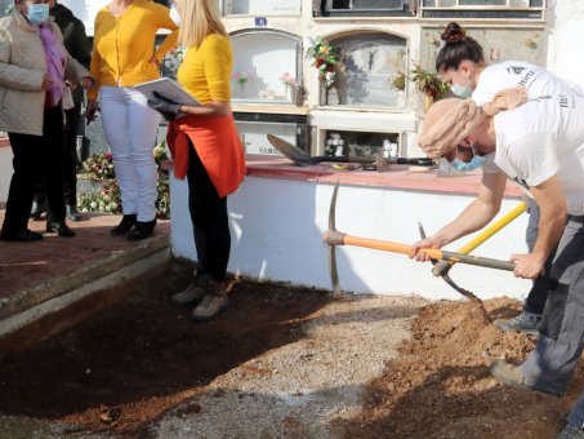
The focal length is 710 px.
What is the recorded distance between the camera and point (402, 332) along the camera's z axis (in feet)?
12.3

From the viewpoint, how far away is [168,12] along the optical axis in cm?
437

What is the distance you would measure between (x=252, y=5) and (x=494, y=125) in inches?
327

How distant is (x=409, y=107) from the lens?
30.5 feet

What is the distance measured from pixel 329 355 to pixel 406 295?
93 centimetres

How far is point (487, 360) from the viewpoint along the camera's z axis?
3.30 meters

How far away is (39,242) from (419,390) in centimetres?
264

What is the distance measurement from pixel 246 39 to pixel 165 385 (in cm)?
747

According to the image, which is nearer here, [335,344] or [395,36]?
[335,344]

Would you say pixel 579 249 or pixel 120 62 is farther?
pixel 120 62

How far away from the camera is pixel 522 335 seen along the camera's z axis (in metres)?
3.49

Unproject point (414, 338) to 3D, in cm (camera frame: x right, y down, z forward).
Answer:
(63, 62, 367)

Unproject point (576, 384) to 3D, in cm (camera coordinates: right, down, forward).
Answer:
(122, 71, 304)

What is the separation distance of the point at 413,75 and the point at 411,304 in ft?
18.4

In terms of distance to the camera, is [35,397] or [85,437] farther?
[35,397]

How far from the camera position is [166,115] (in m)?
3.89

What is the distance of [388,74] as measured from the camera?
373 inches

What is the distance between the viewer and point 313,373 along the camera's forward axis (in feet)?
10.9

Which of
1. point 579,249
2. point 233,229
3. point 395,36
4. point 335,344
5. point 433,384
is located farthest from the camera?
point 395,36

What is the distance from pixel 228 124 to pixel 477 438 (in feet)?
7.33

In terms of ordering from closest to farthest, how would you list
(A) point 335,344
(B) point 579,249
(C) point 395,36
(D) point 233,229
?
(B) point 579,249, (A) point 335,344, (D) point 233,229, (C) point 395,36

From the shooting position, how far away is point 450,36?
12.9 feet

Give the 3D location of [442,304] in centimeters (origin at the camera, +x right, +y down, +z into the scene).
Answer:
(87, 49, 410)
